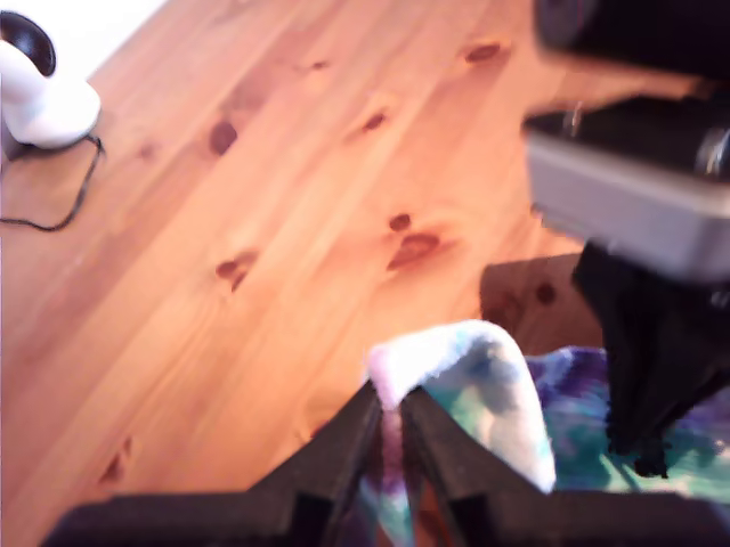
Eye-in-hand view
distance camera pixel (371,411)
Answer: About 4.3 inches from the camera.
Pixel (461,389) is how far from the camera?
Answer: It's about 5.2 inches away.
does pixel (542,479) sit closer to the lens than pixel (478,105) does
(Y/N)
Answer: Y.
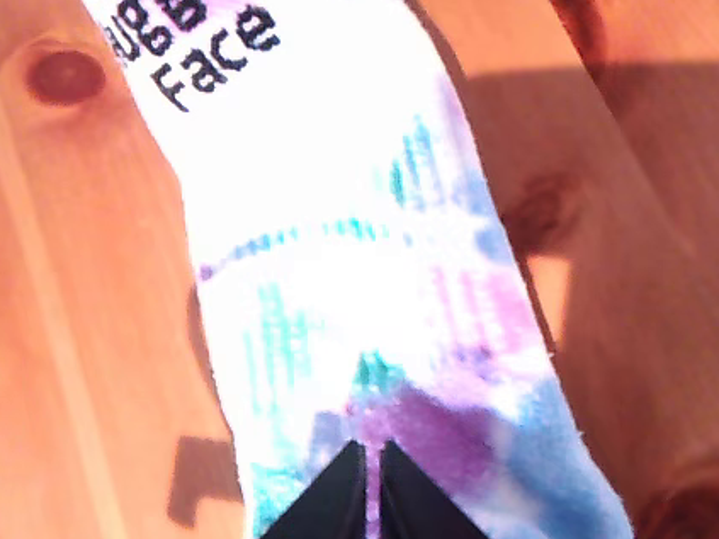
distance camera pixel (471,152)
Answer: About 5.9 inches from the camera.
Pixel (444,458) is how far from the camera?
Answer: It's about 5.7 inches away.
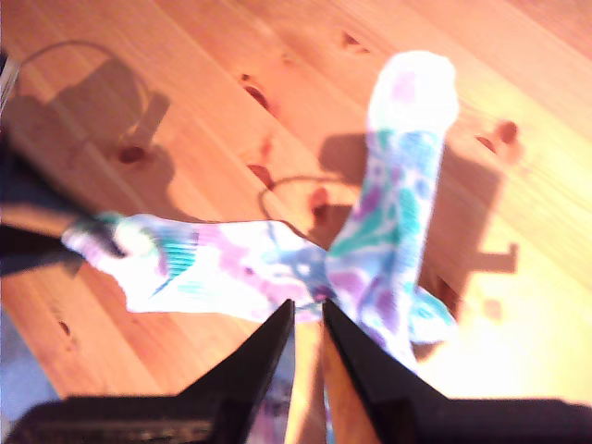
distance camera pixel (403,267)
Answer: About 11.0 inches from the camera.
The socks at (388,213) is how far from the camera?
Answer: It's about 11.9 inches away.
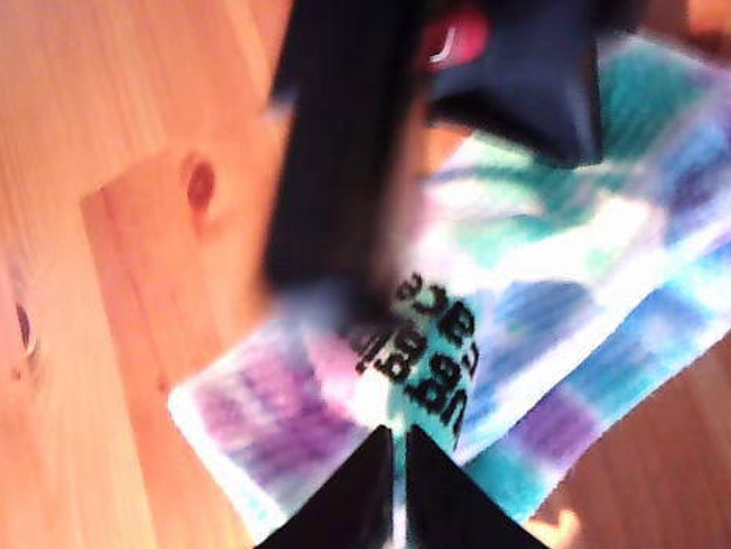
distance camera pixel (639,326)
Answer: About 6.6 inches from the camera.
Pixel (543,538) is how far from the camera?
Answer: It's about 7.3 inches away.
